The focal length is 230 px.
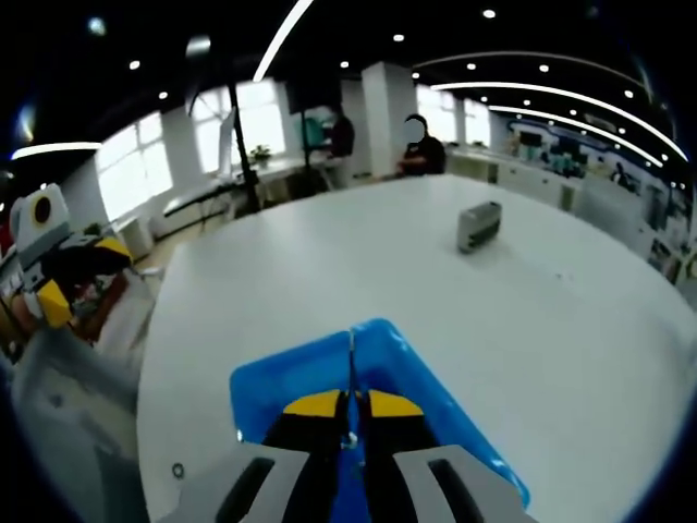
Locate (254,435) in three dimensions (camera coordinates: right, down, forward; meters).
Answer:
(-0.059, 0.096, 0.107)

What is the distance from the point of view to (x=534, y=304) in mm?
228

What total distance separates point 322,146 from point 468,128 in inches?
202.79

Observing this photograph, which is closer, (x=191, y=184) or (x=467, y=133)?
(x=191, y=184)

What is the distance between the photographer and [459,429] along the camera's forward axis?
0.098m

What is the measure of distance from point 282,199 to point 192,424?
265.0 centimetres

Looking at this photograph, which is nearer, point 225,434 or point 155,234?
point 225,434

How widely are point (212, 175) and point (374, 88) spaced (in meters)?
2.988

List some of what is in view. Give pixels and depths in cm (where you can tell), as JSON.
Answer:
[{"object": "washer", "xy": [176, 472]}, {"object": "blue container", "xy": [392, 365], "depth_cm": 16.4}, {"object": "tweezers", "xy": [351, 365]}]

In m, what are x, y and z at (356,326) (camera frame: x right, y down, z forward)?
(0.003, 0.036, 0.167)

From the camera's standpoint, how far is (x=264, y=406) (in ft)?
0.468

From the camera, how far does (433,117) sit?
3.979m

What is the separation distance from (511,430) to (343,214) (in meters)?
0.523

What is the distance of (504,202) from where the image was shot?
0.589 meters

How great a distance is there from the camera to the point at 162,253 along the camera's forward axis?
244.7 cm

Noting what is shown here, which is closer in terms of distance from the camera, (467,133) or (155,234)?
(155,234)

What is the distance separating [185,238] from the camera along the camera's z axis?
9.108 ft

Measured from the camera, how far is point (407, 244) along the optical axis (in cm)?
38.2
